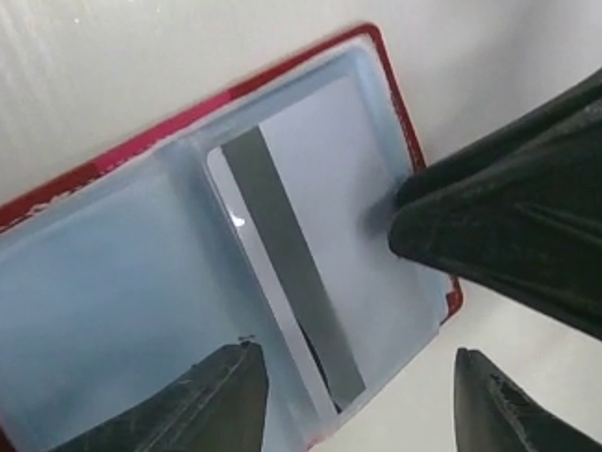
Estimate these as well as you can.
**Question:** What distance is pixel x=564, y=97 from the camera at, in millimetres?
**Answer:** 205 mm

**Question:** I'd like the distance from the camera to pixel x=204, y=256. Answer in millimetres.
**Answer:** 188 mm

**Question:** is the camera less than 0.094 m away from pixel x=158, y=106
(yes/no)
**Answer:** No

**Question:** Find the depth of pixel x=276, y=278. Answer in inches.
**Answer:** 8 in

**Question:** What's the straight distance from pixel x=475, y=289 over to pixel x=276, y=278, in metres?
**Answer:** 0.11 m

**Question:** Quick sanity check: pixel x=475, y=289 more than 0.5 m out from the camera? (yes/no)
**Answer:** No

